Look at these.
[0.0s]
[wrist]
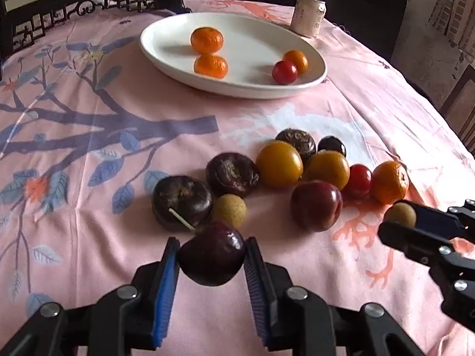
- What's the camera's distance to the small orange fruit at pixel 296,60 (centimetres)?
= 30.3
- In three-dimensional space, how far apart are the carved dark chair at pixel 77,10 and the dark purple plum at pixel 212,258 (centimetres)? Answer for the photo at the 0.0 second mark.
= 50.0
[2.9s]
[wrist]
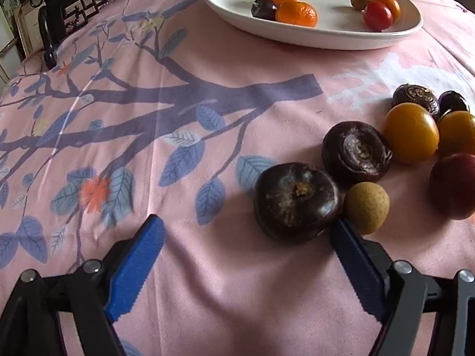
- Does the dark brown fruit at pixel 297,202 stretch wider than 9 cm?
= No.
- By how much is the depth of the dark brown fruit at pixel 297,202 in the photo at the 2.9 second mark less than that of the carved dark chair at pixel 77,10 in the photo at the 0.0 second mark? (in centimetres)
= 25.9
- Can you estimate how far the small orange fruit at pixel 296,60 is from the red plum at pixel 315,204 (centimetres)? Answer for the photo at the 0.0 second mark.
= 22.3
